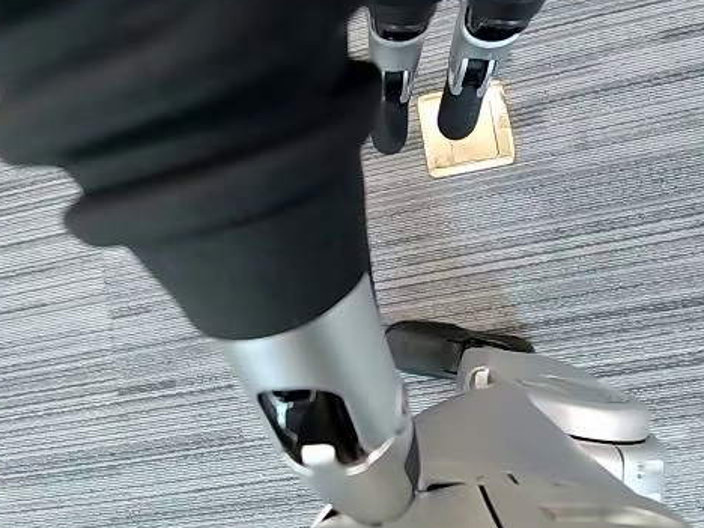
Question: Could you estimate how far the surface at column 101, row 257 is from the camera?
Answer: 24.1 in

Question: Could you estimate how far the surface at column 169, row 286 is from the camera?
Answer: 2.6 in

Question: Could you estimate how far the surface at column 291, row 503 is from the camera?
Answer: 22.3 in

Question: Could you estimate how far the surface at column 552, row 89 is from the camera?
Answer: 21.9 in

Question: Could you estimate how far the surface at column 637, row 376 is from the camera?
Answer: 21.6 in

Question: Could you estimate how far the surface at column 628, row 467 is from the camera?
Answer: 12.0 in

